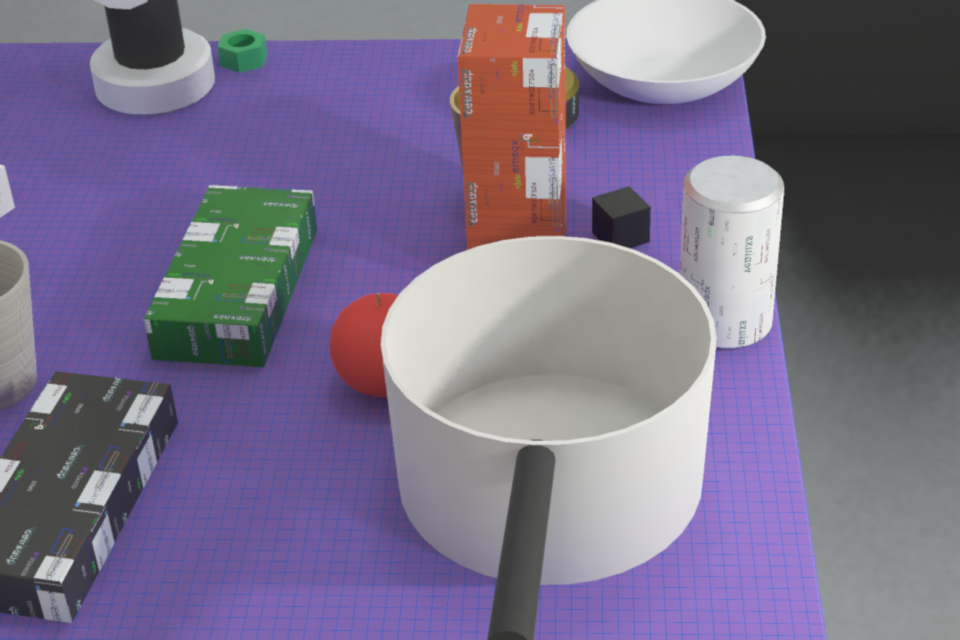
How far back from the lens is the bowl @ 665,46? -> 150.3cm
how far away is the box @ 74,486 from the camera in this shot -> 103.8cm
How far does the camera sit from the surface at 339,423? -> 112.9cm
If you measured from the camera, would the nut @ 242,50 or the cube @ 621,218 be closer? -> the cube
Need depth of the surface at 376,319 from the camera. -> 111.2cm
